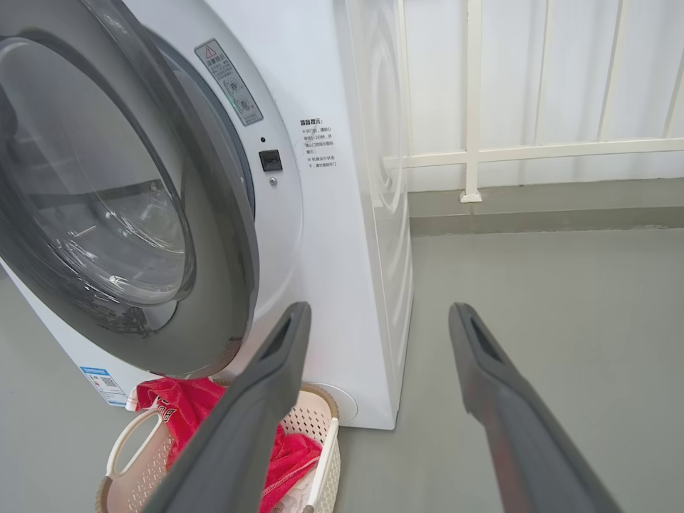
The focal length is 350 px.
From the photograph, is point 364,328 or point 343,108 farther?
point 364,328

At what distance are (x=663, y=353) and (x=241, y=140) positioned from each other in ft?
2.540

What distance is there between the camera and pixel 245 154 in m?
0.381

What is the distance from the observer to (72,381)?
82.9 centimetres

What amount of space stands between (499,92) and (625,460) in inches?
38.42

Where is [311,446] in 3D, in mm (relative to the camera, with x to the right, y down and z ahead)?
(-47, 277, 513)

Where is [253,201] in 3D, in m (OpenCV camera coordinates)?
(-0.103, -0.063, 0.408)

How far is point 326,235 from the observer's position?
384 mm

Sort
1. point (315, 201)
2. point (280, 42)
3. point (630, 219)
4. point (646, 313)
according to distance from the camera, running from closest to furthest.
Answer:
point (280, 42), point (315, 201), point (646, 313), point (630, 219)

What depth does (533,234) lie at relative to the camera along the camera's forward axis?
103.2 centimetres

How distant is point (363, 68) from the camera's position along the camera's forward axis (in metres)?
0.358

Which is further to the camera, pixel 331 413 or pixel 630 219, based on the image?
pixel 630 219

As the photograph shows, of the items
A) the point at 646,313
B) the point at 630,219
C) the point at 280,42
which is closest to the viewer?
the point at 280,42

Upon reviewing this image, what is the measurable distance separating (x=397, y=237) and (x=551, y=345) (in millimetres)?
390

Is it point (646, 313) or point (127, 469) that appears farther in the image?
point (646, 313)

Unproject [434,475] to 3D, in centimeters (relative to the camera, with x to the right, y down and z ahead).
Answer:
(13.1, 31.2, 48.8)

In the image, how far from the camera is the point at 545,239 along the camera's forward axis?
0.991 m

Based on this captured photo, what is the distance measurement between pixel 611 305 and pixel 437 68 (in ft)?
2.618

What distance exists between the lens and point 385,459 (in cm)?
52.2

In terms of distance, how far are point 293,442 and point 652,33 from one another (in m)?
1.342

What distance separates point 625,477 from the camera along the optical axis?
0.430m

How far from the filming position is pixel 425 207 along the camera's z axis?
1.105 meters

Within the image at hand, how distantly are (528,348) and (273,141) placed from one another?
1.971 ft
